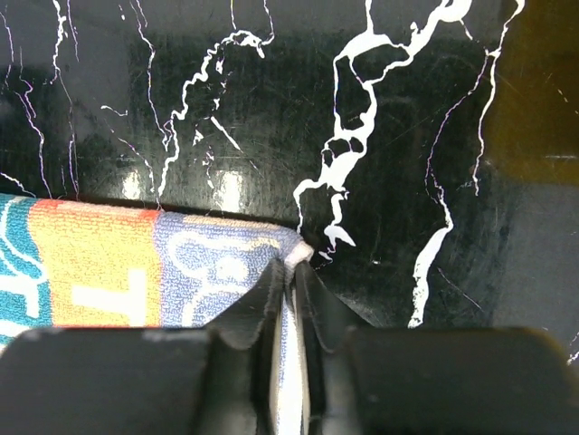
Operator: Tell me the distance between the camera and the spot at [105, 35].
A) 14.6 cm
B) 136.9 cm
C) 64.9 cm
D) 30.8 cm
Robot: A) 14.6 cm
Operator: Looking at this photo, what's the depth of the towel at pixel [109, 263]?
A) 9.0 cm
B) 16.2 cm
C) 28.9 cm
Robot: B) 16.2 cm
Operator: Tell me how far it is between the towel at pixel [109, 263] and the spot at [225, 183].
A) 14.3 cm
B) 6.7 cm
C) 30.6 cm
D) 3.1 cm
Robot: B) 6.7 cm
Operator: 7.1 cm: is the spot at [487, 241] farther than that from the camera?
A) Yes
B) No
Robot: A) Yes
